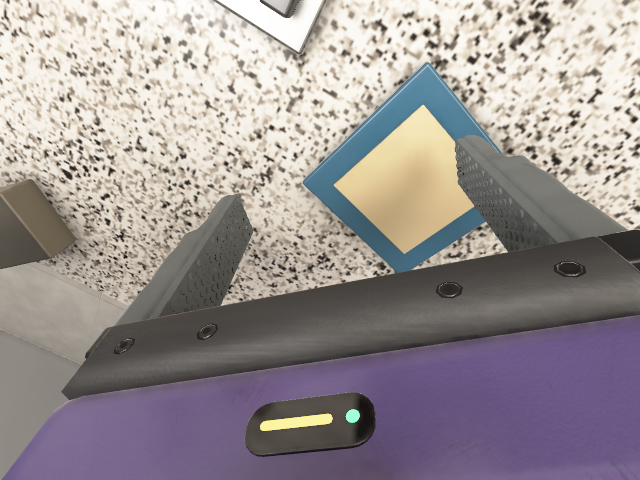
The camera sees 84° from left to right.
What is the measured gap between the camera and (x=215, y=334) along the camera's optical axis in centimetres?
7.5

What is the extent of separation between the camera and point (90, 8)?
200 mm

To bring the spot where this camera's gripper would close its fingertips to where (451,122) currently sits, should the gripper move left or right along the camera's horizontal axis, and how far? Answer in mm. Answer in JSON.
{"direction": "right", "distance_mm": 60}

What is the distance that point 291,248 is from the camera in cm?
26.8

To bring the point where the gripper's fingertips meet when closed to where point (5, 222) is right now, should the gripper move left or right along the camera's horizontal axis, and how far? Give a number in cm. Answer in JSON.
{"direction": "left", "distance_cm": 24.1}

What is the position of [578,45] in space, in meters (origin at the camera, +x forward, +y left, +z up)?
(0.178, -0.129, 0.097)

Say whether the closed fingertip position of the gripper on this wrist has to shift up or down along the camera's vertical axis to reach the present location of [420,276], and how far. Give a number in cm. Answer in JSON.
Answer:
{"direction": "down", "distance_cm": 3.4}

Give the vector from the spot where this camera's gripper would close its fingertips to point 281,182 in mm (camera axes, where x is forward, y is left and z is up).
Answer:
(57, 39, 13)

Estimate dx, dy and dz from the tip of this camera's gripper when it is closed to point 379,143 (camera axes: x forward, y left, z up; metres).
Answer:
(0.025, -0.022, 0.030)

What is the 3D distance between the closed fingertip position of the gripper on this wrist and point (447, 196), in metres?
0.075

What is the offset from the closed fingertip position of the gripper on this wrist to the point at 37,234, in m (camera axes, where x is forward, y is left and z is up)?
(0.080, 0.222, -0.022)

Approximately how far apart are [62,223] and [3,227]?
0.035 metres

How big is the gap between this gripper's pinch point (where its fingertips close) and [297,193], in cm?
6.7

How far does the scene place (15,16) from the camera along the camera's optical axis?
20.8cm

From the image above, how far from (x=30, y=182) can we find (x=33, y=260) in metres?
0.060

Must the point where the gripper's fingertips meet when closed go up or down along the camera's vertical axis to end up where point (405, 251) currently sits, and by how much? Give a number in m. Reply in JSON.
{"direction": "down", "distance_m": 0.034}

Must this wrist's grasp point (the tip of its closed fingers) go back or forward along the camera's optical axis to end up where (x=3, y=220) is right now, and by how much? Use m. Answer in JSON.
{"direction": "forward", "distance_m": 0.073}

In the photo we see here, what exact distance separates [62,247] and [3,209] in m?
0.045

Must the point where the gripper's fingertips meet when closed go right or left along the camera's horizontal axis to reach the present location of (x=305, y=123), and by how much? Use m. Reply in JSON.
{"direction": "left", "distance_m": 0.022}

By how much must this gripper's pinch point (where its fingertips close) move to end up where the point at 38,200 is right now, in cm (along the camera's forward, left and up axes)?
(8.5, 22.6, 0.4)
